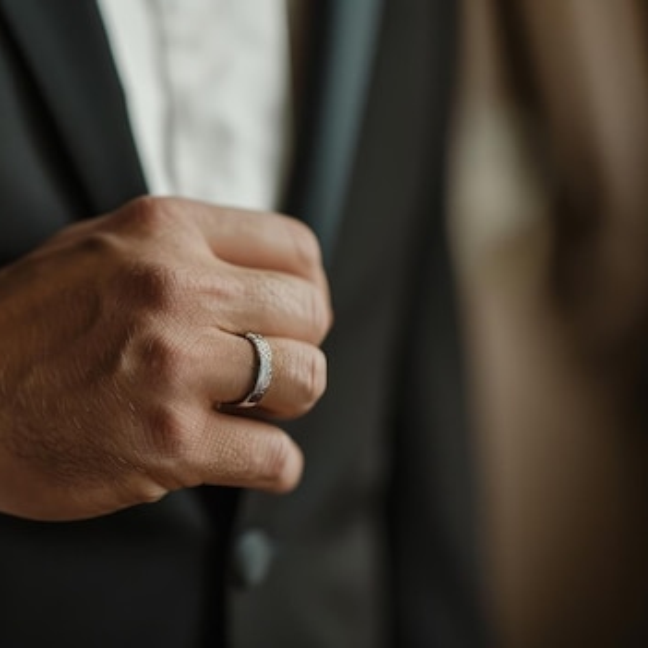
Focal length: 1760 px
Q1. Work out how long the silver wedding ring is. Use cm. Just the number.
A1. 2.0

